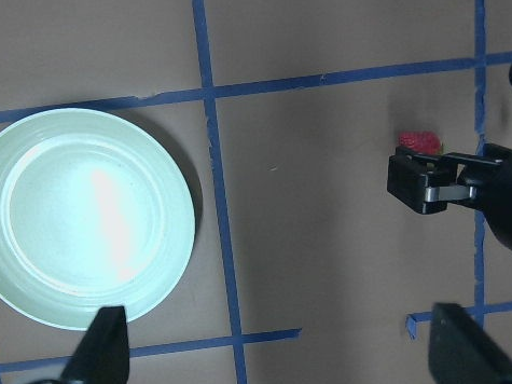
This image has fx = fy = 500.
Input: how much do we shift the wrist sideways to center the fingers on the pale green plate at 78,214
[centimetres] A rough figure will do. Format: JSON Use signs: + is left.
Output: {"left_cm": 16}
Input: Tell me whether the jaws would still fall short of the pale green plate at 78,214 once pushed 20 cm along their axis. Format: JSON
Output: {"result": true}
